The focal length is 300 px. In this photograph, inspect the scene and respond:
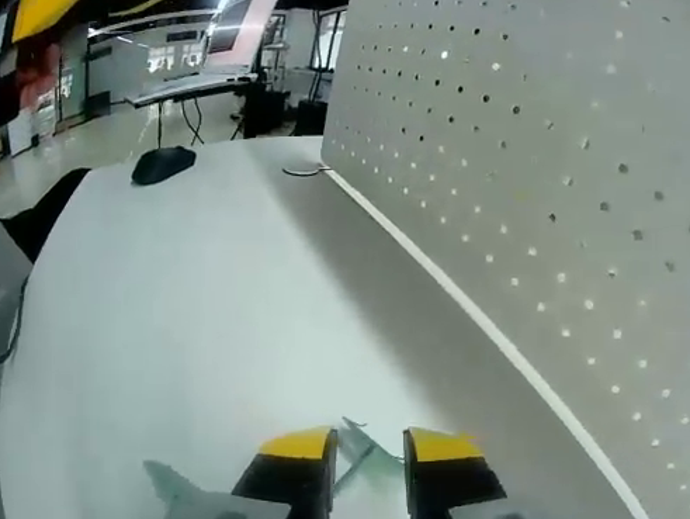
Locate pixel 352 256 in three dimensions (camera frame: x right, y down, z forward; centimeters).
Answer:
(0.6, -0.2, 25.4)

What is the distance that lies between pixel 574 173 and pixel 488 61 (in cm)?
9.8

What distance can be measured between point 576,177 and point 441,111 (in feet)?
0.39

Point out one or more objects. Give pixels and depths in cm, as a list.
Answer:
- table (179, 324): 17.0 cm

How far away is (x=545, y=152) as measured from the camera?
5.47 inches

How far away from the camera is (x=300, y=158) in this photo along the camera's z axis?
440 millimetres

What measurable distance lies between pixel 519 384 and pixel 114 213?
0.42 metres

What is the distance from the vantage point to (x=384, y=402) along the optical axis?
149 millimetres

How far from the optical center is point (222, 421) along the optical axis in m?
0.13

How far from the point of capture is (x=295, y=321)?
18.9 cm

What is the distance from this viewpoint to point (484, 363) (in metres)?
0.18

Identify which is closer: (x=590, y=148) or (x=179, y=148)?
(x=590, y=148)

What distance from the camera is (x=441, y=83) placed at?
197 mm

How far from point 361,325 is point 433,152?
14.7 cm

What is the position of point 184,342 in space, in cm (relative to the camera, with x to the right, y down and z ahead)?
(-10.0, 4.9, 16.0)

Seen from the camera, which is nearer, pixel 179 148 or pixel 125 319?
pixel 125 319

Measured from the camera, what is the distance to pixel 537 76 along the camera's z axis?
5.03 inches

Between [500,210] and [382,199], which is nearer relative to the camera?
[500,210]
